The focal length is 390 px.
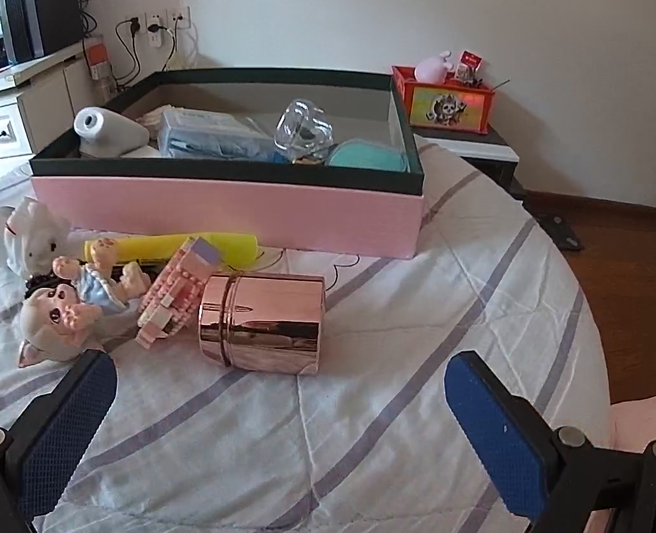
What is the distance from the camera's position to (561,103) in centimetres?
137.2

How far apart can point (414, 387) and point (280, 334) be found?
7.0 centimetres

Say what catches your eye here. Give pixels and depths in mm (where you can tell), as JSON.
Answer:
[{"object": "striped white cloth", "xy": [349, 445], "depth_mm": 155}, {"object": "red box", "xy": [448, 103], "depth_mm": 1187}, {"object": "pink block toy", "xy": [174, 292], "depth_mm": 165}, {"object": "pig doll", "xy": [68, 311], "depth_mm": 157}, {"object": "rose-gold cylinder", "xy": [263, 330], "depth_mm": 158}, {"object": "yellow tube", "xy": [170, 247]}]

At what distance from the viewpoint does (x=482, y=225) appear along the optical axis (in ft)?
0.92

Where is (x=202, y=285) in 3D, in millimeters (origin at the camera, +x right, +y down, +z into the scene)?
(-57, 9, 175)

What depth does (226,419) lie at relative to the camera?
0.530 feet

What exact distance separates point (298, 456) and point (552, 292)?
18.7 centimetres

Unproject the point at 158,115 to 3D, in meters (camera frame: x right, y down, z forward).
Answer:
(-0.169, -0.153, 0.351)

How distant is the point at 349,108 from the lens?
0.41m

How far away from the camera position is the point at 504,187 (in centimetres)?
120.7

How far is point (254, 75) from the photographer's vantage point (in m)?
0.40

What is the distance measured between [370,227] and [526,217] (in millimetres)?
152

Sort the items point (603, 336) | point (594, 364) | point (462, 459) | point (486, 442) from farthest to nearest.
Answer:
point (603, 336)
point (594, 364)
point (462, 459)
point (486, 442)

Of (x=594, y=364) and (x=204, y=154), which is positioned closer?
(x=594, y=364)

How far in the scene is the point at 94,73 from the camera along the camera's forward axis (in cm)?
110.6

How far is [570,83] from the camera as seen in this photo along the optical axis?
1.31 meters

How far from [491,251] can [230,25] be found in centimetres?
131.8

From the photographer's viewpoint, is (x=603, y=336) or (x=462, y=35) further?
(x=462, y=35)
